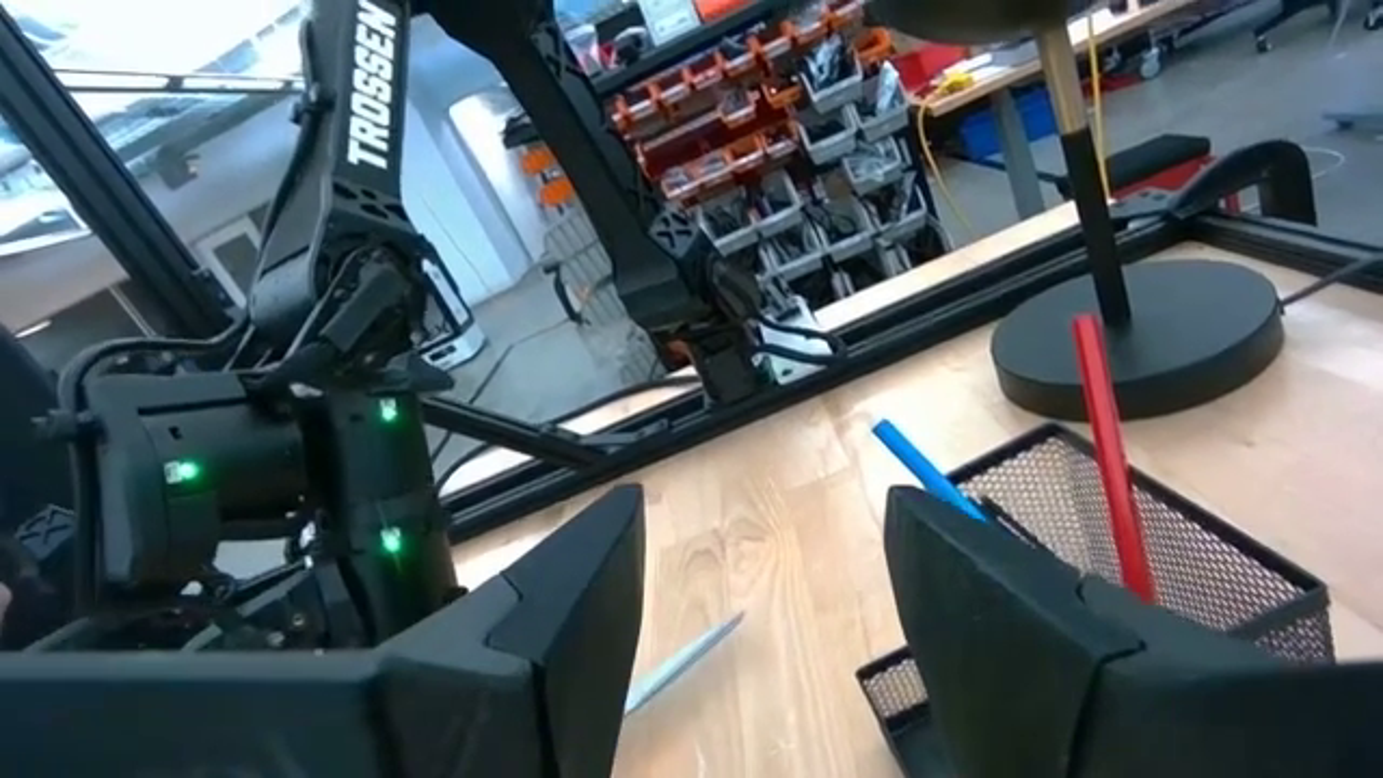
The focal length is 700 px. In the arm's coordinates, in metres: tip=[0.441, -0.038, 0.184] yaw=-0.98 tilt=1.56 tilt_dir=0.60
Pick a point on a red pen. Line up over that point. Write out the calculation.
Red pen: at (1109, 452)
Going straight down, the gripper lands: below the picture
Gap right in the picture ~ 0.089 m
Gap up in the picture ~ 0.095 m
Picture right, in the arm's axes = (cos(yaw), sin(yaw)) = (cos(-0.98), sin(-0.98)) = (0.557, -0.830)
Picture up, in the arm's axes = (-sin(yaw), cos(yaw)) = (0.830, 0.557)
Move = gap right * picture right + gap up * picture up = 0.089 * (0.557, -0.830) + 0.095 * (0.830, 0.557) = (0.128, -0.021) m
Goal = tip + move = (0.441, -0.038) + (0.128, -0.021) = (0.569, -0.059) m
Length of the move = sqrt(0.128**2 + (-0.021)**2) = 0.130 m
Lined up to begin with (within 0.02 m)? 0.130 >= 0.02, so no
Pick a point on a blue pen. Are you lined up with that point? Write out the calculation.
Blue pen: at (930, 467)
Going straight down, the gripper lands: below the picture
Gap right in the picture ~ 0.041 m
Gap up in the picture ~ 0.115 m
Picture right, in the arm's axes = (cos(yaw), sin(yaw)) = (cos(-0.98), sin(-0.98)) = (0.557, -0.830)
Picture up, in the arm's axes = (-sin(yaw), cos(yaw)) = (0.830, 0.557)
Move = gap right * picture right + gap up * picture up = 0.041 * (0.557, -0.830) + 0.115 * (0.830, 0.557) = (0.118, 0.030) m
Goal = tip + move = (0.441, -0.038) + (0.118, 0.030) = (0.559, -0.008) m
Length of the move = sqrt(0.118**2 + 0.030**2) = 0.122 m
Lined up (within 0.02 m)? 0.122 >= 0.02, so no
